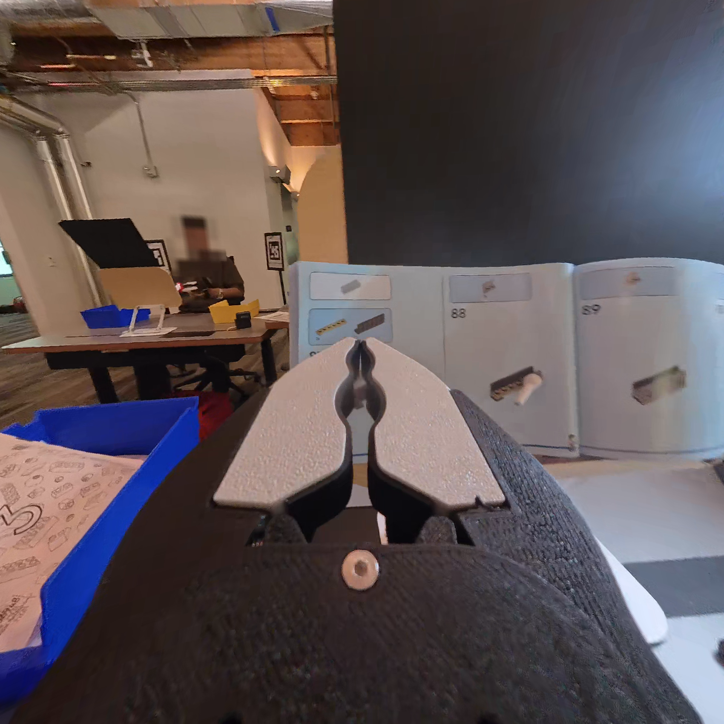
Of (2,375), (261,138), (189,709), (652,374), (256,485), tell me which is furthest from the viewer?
(261,138)

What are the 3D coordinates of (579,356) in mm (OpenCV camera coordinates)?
(143, -3, 200)

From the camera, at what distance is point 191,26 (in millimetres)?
2228

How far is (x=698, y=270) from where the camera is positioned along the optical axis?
0.193 m

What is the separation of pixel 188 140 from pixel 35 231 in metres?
2.110

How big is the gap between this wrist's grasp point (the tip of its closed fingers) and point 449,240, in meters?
0.110

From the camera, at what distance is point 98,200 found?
12.741 ft

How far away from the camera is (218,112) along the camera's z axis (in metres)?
3.635

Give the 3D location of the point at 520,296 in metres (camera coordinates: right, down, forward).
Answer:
(0.106, -0.044, 0.202)

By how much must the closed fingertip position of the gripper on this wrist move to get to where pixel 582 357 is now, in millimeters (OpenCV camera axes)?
(146, 6, 56)

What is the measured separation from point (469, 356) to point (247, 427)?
6.22 inches

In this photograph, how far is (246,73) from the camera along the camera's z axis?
356.5cm

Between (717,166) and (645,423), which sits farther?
(717,166)

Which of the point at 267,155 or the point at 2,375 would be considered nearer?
the point at 2,375

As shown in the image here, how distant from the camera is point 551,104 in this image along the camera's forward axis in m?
0.207

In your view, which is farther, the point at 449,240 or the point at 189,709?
the point at 449,240

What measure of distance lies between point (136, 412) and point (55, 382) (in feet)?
11.749

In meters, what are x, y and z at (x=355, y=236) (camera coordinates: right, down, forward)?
(-0.005, -0.083, 0.200)

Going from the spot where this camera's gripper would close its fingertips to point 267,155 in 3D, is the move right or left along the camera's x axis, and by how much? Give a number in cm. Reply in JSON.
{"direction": "left", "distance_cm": 127.2}

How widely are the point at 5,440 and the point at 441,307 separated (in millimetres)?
506

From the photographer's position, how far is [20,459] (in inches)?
13.15

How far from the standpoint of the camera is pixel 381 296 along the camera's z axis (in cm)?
19.4

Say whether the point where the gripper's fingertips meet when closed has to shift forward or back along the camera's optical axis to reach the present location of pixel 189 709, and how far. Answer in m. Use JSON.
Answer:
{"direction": "back", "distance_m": 0.107}

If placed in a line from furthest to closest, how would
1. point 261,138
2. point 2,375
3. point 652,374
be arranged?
point 261,138
point 2,375
point 652,374

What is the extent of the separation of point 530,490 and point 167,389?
2.352 meters

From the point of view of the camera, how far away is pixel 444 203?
203mm

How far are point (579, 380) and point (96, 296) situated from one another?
18.105 feet
